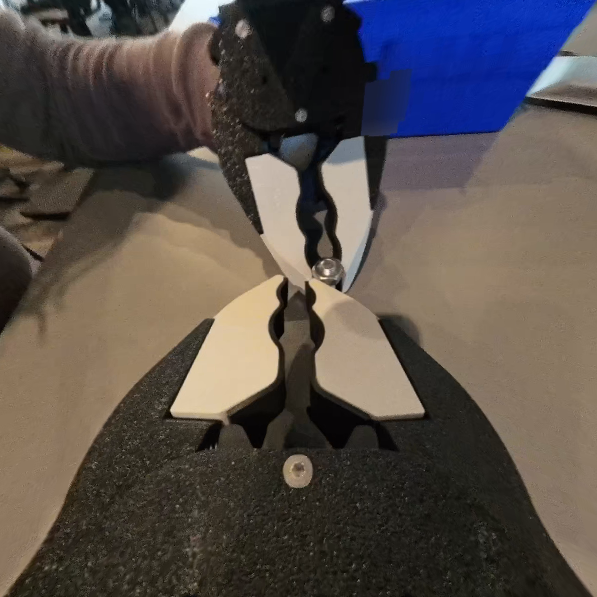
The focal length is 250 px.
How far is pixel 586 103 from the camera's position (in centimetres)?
25.2

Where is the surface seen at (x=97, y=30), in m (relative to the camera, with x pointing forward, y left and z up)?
(2.784, 2.237, 2.977)

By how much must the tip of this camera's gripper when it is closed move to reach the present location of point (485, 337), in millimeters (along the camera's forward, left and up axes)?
(13, -117, -34)

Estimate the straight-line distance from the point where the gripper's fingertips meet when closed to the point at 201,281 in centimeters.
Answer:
9.2

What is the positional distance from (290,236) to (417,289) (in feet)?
0.321

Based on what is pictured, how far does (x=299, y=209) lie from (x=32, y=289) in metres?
0.232

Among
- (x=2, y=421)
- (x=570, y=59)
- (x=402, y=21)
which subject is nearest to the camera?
(x=2, y=421)

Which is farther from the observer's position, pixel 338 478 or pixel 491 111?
pixel 491 111

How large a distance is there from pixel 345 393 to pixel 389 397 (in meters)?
0.011

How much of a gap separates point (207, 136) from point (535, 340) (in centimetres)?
27.6

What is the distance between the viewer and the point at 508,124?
26.4 cm

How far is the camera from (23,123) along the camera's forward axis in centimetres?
22.5

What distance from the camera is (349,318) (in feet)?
0.312

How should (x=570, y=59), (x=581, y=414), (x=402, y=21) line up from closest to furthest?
(x=581, y=414)
(x=402, y=21)
(x=570, y=59)

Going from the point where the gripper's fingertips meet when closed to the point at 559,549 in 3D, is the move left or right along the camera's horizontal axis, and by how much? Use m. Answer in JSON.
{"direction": "right", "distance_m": 0.114}

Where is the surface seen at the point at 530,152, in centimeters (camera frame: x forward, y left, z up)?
(23.8, -22.1, 13.9)

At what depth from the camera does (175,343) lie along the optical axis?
172mm

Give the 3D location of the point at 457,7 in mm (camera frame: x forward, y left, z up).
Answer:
(177, -112, 205)

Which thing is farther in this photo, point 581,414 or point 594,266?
point 594,266

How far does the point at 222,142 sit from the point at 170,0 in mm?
5065

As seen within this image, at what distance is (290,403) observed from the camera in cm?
14.7

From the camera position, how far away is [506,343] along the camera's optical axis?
153mm

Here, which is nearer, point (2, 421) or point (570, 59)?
point (2, 421)

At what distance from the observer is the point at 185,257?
209 mm

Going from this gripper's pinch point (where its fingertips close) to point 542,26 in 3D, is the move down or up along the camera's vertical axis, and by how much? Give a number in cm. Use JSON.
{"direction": "up", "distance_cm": 19.1}

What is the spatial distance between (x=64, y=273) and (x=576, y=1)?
43.3 cm

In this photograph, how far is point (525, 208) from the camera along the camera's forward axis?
0.205 metres
